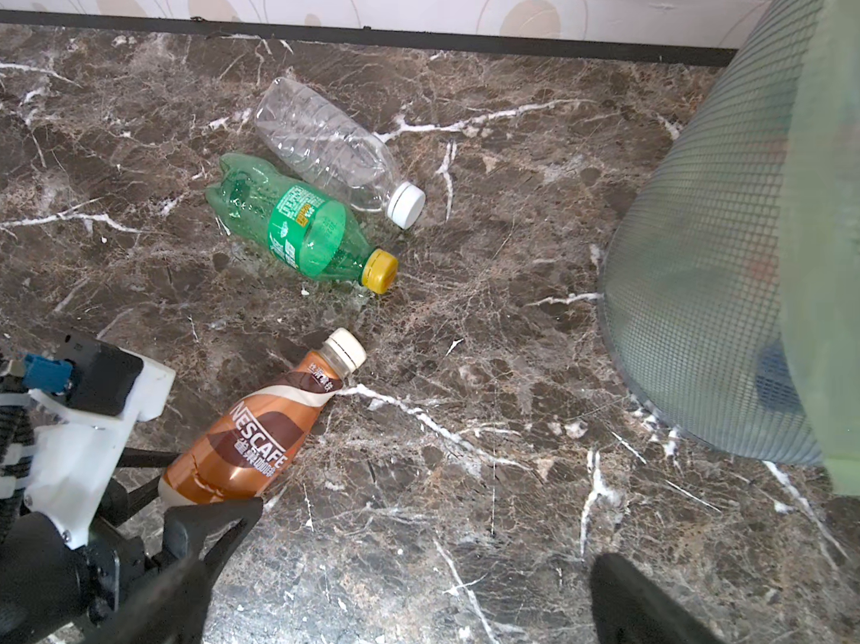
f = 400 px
Q1. To narrow the gap to the green bottle at (x=311, y=236), which vertical direction should the gripper move in the picture?
A1. up

Q2. quick one: in the image, would the green bottle at (x=311, y=236) go down or up to get to the brown bottle at (x=243, y=450)?
A2. down

Q3. State whether the fingertips appear to the right or left of the brown bottle at (x=243, y=450) in the image.
A3. right

Q4. If the gripper wants to steer clear of the green bottle at (x=311, y=236), which way should it move laterally?
A4. right

